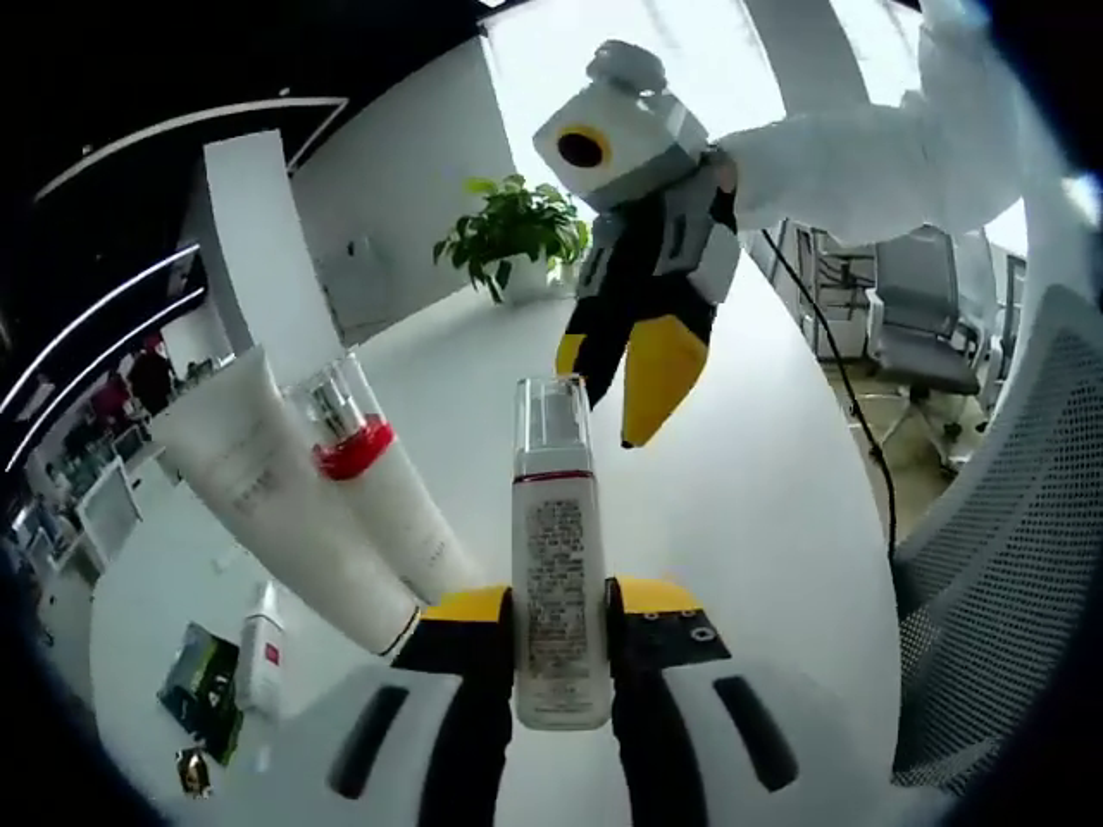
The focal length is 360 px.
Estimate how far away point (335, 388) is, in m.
0.139
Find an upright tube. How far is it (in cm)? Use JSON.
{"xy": [276, 491], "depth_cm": 10.8}
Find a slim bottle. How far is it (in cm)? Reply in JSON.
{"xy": [557, 569], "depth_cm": 9.8}
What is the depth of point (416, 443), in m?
0.397
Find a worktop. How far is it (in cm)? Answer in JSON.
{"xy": [759, 500], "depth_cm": 22.0}
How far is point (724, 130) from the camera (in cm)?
150.5
